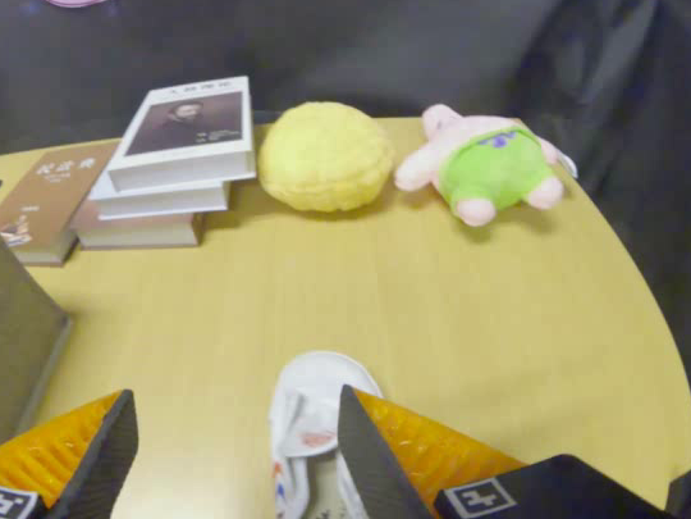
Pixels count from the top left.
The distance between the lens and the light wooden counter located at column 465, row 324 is 0.40 m.
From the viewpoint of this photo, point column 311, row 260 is 0.47 m away.
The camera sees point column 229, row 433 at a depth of 0.32 m.
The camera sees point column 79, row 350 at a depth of 0.36 m.
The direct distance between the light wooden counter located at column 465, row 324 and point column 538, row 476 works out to 0.33 m.
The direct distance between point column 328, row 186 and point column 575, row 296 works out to 0.32 m.
